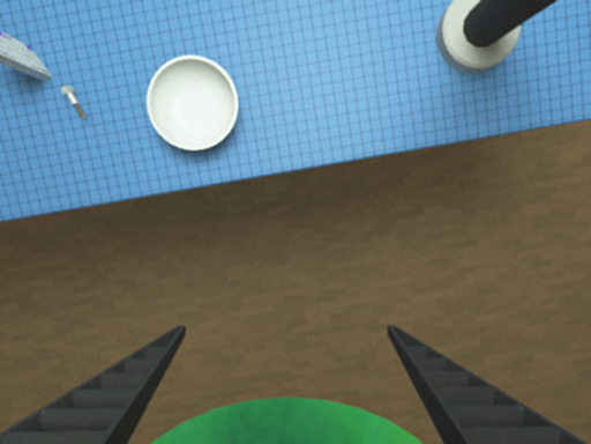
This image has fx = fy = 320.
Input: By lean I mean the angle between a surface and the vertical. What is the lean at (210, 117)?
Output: 90°
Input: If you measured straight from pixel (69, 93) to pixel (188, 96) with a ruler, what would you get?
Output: 5.6 in
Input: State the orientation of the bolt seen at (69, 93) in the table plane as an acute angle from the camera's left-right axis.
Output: 62°
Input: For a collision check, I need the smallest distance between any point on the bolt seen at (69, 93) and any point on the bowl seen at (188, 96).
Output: 3.5 in
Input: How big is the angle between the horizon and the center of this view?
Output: 83°
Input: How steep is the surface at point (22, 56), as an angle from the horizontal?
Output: 90°
